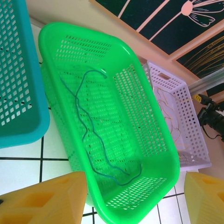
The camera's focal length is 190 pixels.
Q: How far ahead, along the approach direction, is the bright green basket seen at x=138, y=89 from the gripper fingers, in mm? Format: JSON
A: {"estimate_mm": 395}
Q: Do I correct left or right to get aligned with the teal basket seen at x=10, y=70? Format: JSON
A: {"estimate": "left"}
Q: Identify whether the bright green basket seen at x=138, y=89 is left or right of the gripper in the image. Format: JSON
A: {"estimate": "right"}
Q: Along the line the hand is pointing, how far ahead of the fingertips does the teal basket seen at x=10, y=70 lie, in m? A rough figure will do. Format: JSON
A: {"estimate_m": 0.21}
